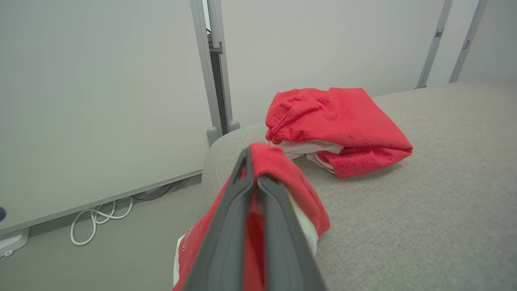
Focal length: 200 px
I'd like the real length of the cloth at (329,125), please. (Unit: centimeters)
About 17.3 cm.
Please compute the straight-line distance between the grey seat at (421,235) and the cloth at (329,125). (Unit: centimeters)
About 13.9 cm.
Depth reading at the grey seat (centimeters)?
About 18.3 cm.
